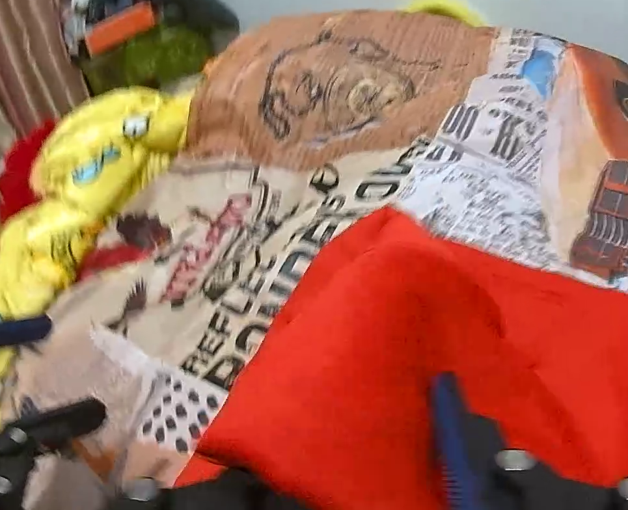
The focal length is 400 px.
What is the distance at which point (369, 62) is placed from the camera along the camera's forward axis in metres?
0.555

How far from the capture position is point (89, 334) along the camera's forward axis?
1.164 feet

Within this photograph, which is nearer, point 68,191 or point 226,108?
point 68,191

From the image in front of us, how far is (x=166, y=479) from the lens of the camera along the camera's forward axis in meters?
0.188

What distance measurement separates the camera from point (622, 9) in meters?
0.790

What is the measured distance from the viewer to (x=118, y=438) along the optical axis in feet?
0.744

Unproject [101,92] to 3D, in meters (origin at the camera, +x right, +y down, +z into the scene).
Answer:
(-0.945, -0.707, 1.468)

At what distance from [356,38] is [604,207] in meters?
0.453

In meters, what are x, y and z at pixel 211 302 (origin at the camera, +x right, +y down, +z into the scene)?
(-0.083, 0.036, 0.315)

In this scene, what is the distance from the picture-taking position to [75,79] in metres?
1.427

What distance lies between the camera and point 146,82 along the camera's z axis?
1.348 meters

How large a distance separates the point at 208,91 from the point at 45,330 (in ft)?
1.477

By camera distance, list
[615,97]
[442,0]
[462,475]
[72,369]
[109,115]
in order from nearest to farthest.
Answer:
[462,475], [72,369], [615,97], [109,115], [442,0]

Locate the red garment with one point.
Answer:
(459,350)

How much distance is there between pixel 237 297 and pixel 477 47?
538 millimetres

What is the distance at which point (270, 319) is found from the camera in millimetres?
276

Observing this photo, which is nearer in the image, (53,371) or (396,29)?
(53,371)

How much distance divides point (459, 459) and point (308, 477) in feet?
0.105
